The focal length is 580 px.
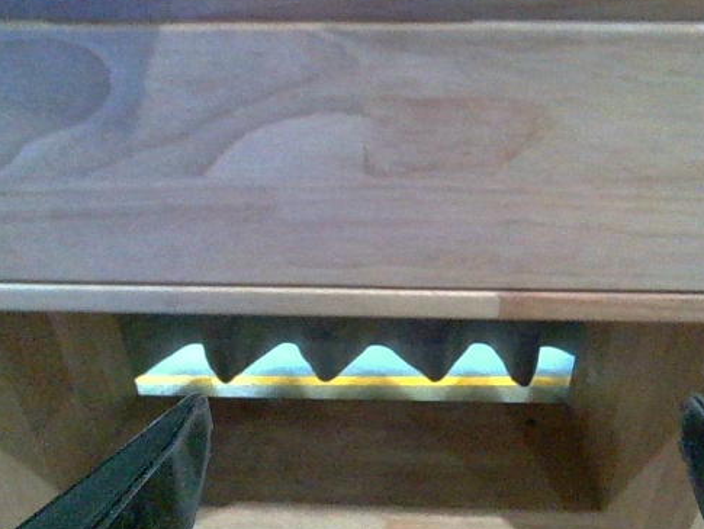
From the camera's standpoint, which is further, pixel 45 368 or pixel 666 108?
pixel 45 368

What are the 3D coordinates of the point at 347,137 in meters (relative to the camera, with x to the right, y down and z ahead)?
(-0.002, -0.060, 0.279)

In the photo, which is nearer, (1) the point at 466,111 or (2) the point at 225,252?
(1) the point at 466,111

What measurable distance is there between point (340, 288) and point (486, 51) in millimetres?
145

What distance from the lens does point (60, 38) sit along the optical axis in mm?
275

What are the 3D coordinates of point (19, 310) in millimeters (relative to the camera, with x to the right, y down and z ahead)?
(-198, 28, 358)

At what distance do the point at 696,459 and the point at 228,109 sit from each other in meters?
0.24

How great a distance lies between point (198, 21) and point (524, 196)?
173mm

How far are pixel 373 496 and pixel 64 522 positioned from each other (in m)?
0.53

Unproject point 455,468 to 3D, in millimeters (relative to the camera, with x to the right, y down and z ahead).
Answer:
(104, 207, 572)

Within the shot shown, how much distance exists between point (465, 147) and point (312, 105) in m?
0.07

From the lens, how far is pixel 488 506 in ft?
1.77

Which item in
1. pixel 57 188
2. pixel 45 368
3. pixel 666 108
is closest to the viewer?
pixel 666 108

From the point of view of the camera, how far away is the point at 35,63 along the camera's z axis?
28.1cm

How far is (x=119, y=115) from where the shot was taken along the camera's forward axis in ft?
0.93

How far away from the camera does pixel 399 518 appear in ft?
1.80

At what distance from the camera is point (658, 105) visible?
0.26 metres

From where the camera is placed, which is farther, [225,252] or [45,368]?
[45,368]

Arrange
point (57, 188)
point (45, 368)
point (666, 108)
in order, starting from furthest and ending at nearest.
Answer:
point (45, 368)
point (57, 188)
point (666, 108)

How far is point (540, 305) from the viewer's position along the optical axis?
1.045 ft

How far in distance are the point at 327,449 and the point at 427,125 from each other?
0.42 meters

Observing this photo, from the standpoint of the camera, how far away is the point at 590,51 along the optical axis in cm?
25.2

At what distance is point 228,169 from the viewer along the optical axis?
294mm
